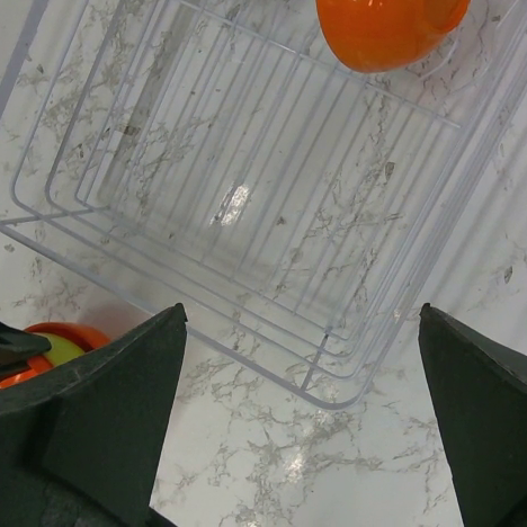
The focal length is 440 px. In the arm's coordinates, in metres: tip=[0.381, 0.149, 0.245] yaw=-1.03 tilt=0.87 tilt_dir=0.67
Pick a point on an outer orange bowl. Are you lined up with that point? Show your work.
Outer orange bowl: pixel (380, 28)
Spot straight below the gripper: (344, 280)
Offset right in the image ≈ 0.029 m
Offset up in the image ≈ 0.159 m
Image right, in the arm's axes = (cos(yaw), sin(yaw)) = (cos(-1.03), sin(-1.03)) = (0.515, -0.857)
Image up, in the arm's axes = (-sin(yaw), cos(yaw)) = (0.857, 0.515)
Move = offset right * image right + offset up * image up = 0.029 * (0.515, -0.857) + 0.159 * (0.857, 0.515) = (0.151, 0.057) m
Goal = tip + move = (0.381, 0.149) + (0.151, 0.057) = (0.532, 0.206) m
Distance to move = sqrt(0.151^2 + 0.057^2) = 0.161 m
Lined up (within 0.02 m)? 0.161 >= 0.02, so no
